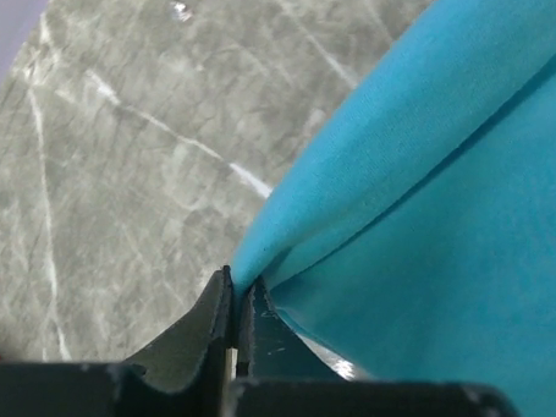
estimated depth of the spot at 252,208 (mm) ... 218
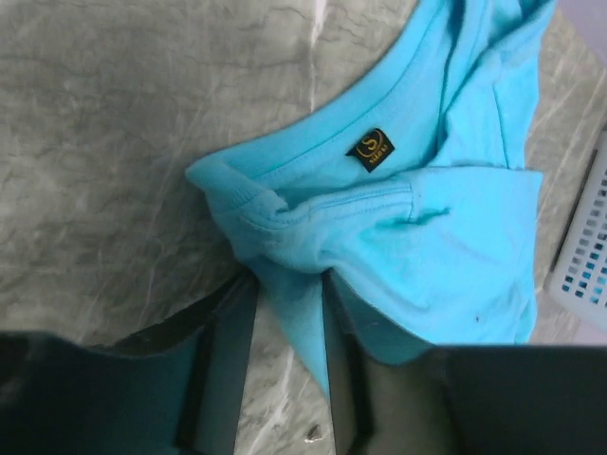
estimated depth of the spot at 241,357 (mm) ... 119
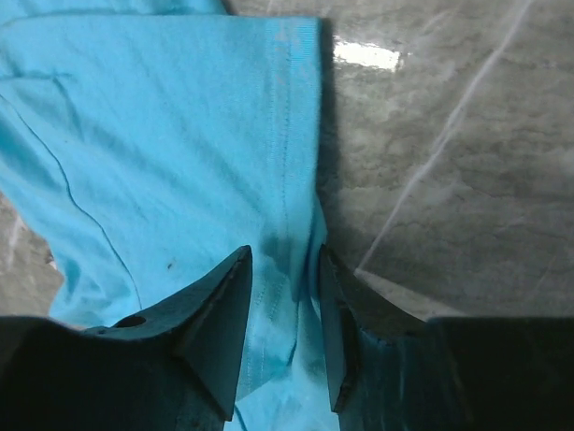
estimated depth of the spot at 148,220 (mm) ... 187
